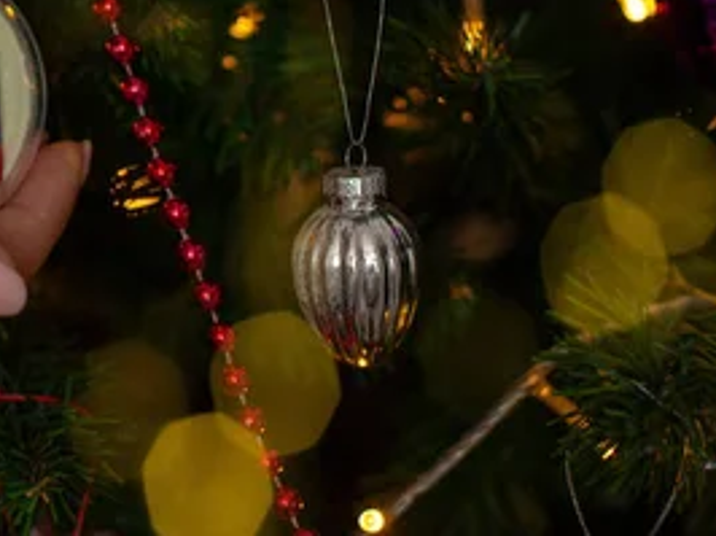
What's the depth of the silver fluted ornament at column 356, row 268 in this frame? Don't use digits.
Fifty-eight centimetres.
What's the depth of pixel column 321, row 278 in this frame? Don't use digits.
Fifty-eight centimetres.
What's the depth of pixel column 701, row 28 in this frame? Don't use digits.
Sixty-three centimetres.
What's the depth of pixel column 6, row 36 in this frame? Don't use digits.
Fifty-nine centimetres.
What's the depth of pixel column 685, row 127 in this frame? Don't use digits.
Sixty-eight centimetres.
The silver fluted ornament at column 356, row 268 is how far from pixel column 701, row 28? Don't use digits.
Thirteen centimetres.
